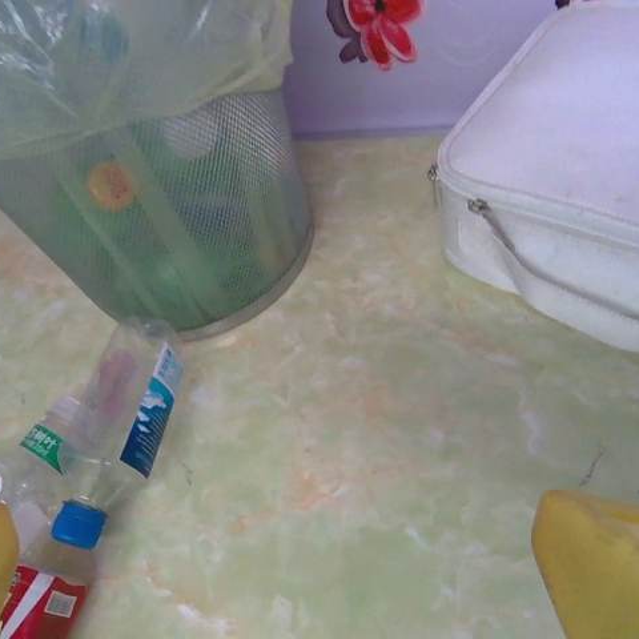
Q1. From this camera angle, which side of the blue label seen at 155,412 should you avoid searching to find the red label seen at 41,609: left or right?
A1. Right

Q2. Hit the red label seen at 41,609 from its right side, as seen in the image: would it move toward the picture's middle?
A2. No

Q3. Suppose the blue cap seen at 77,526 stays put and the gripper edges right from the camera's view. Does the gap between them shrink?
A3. No

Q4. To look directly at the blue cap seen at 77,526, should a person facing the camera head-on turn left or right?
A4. Right

